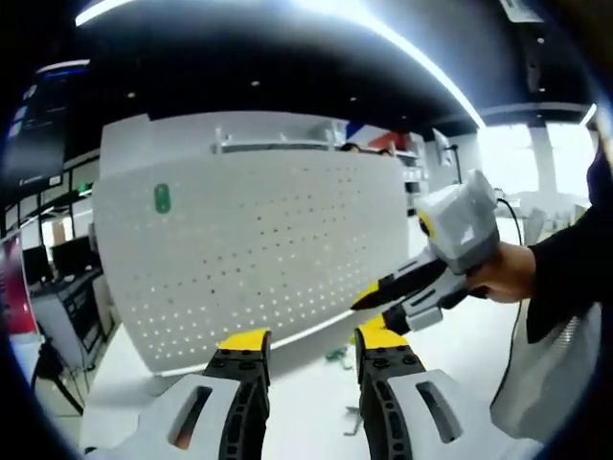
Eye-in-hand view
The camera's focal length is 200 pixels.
Camera-wise, the point at x=353, y=129 or the point at x=294, y=222, which is closer? point at x=294, y=222
Camera-wise, the point at x=327, y=139 or the point at x=375, y=126, which is closer? point at x=327, y=139
Camera-wise, the point at x=250, y=160 or the point at x=212, y=364, which is closer? point at x=212, y=364
Quick one: depth of the point at x=237, y=363? [cm] Just the number. 6.7
Calculate the distance from the point at x=375, y=126 to the point at x=294, y=222. [cm] Just the number. 435.6
